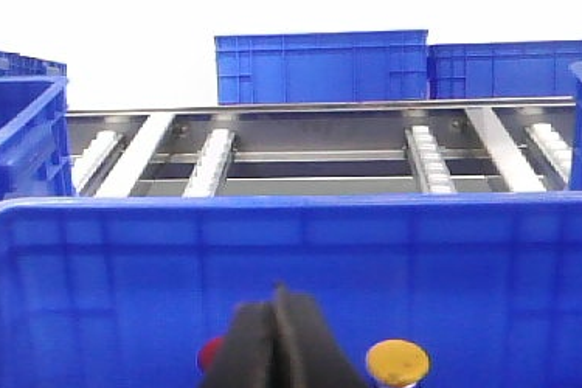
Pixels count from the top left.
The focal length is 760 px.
> Does dragging the large blue ribbed plastic crate at (22, 370) rightward take it away from the middle of the image?
no
> For the quickest grab of the yellow button at (398, 365), should the gripper parked at the right or left edge of the picture be used?
right
